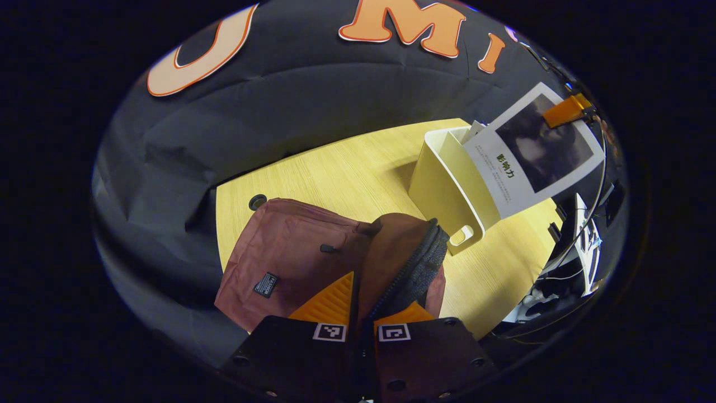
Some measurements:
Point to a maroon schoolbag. <279, 252>
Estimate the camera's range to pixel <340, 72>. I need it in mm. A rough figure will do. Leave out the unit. 299
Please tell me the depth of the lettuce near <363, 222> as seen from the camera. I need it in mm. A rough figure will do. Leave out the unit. Lettuce not visible.
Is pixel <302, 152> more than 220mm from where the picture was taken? Yep.
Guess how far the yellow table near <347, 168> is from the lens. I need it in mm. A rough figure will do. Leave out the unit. 501
